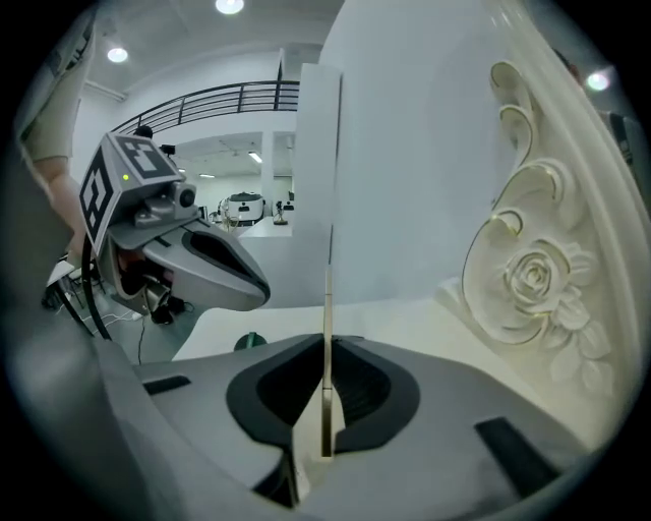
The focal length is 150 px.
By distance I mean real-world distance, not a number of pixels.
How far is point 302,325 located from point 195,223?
0.234 meters

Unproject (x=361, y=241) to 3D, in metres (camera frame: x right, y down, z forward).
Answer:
(0.132, -0.060, 0.546)

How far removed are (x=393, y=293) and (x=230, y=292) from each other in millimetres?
356

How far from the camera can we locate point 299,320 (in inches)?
11.23

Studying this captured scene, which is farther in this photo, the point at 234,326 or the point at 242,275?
the point at 234,326

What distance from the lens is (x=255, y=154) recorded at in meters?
3.346

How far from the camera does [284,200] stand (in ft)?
4.041

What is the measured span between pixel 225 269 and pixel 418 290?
316 mm

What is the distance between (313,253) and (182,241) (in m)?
0.921

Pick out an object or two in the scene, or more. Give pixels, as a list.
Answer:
- rose [534, 281]
- thin pale makeup stick [329, 289]

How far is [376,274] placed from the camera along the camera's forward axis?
0.443 metres

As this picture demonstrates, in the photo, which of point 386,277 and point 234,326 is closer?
point 234,326

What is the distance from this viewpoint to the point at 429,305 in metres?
0.194

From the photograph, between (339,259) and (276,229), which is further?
(276,229)

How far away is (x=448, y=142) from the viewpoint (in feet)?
0.581

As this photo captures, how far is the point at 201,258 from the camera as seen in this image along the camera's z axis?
0.102m

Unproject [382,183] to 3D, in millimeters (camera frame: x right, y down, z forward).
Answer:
(162, -209, 391)

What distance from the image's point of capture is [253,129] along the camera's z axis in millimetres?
2267
